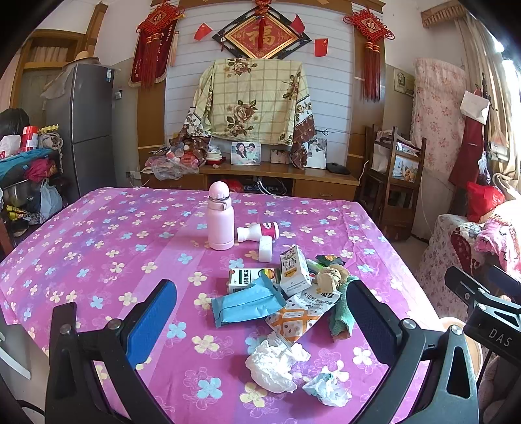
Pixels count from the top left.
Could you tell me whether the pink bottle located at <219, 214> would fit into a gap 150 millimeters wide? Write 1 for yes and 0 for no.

1

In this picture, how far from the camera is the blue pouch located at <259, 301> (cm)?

Roughly 31.5 centimeters from the viewpoint.

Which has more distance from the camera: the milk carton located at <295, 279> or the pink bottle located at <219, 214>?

The pink bottle, I'd say.

